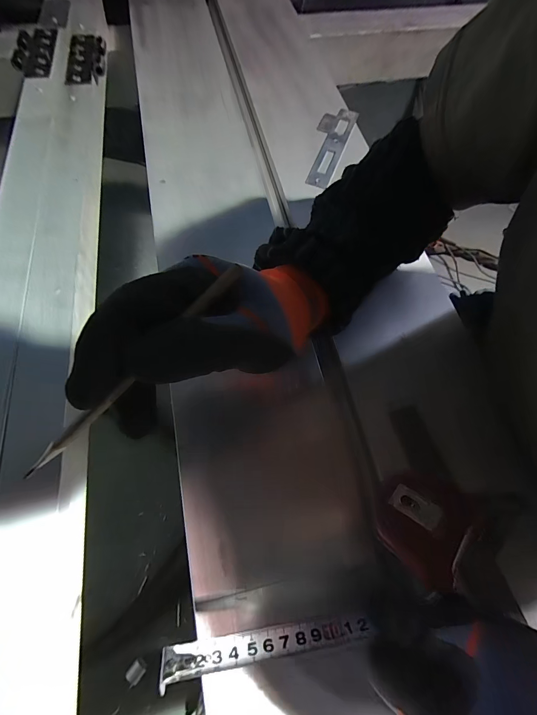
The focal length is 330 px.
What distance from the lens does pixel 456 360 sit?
354 mm

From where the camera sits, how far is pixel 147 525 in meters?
0.79

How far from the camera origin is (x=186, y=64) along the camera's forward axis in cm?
57.0

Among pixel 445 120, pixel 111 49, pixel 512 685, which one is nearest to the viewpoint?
pixel 512 685

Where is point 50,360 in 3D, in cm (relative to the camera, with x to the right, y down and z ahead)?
(-21.4, 0.3, 32.5)

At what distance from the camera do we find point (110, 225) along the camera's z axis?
105.2cm

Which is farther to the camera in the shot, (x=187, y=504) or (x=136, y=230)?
(x=136, y=230)

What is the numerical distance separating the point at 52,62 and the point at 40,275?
16.73 inches

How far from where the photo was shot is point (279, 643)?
19.7 centimetres

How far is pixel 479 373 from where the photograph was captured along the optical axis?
0.34 m

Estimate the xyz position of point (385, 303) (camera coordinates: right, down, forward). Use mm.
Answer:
(189, -87, 534)

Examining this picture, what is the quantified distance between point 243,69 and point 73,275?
0.45 metres

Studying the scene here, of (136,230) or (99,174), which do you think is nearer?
(99,174)

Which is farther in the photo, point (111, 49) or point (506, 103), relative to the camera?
point (111, 49)

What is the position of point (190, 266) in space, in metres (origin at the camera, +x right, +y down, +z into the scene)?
(-0.041, -0.048, 0.175)

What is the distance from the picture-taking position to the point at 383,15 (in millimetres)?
770

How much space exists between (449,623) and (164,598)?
0.76m

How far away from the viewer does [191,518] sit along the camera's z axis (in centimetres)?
29.1

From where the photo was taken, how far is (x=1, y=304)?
1.139ft

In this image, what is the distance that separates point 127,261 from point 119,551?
0.84 meters

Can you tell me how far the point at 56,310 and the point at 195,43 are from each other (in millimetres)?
546

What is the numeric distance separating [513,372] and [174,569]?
79.9 centimetres

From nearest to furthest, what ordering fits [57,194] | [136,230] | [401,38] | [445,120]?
[445,120]
[57,194]
[401,38]
[136,230]
